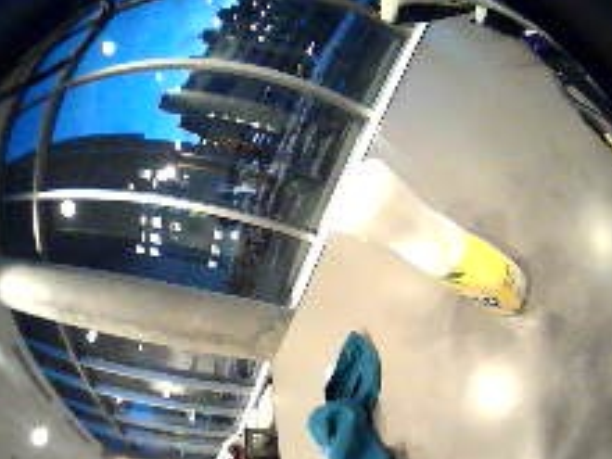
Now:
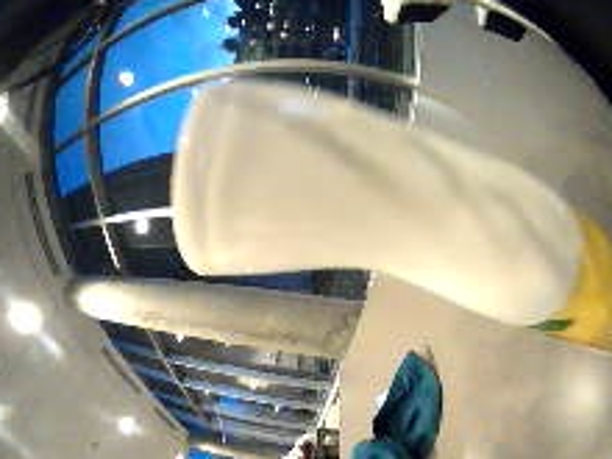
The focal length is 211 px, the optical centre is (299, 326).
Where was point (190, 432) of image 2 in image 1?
[104, 445]
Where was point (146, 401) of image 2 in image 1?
[57, 410]
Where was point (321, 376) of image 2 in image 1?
[240, 381]
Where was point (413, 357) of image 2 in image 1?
[354, 335]
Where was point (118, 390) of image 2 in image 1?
[30, 397]
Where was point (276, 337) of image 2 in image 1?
[203, 338]
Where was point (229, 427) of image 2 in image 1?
[144, 438]
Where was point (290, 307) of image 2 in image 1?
[217, 307]
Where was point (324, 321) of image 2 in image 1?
[251, 322]
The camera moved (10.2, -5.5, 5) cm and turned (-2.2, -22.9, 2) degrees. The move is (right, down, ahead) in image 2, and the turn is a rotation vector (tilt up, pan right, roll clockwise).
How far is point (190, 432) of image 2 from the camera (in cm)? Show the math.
In image 1: (104, 445)
Lens distortion: too large to triangulate
Estimated depth ~ 585.0 cm
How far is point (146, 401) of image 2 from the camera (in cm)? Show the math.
In image 1: (57, 410)
Lens distortion: too large to triangulate
Estimated depth ~ 410.5 cm
